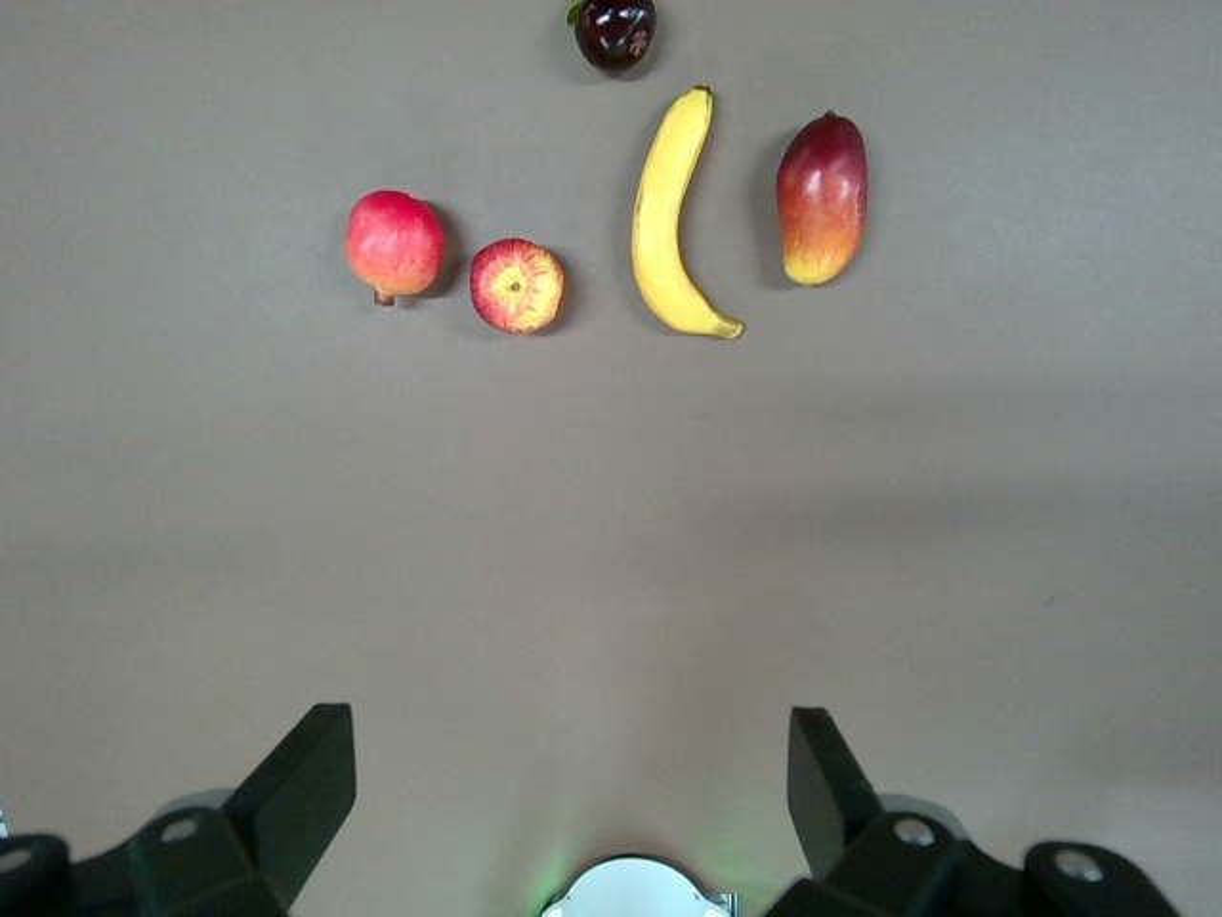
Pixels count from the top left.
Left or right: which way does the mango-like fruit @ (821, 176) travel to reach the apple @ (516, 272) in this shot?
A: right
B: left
B
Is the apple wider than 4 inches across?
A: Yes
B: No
B
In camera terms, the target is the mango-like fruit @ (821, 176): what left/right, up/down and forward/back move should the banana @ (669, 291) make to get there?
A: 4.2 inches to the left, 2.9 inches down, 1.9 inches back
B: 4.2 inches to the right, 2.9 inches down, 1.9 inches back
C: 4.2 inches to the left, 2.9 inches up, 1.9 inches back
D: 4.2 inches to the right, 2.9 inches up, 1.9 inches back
D
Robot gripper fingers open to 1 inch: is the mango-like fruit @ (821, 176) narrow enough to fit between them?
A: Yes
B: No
B
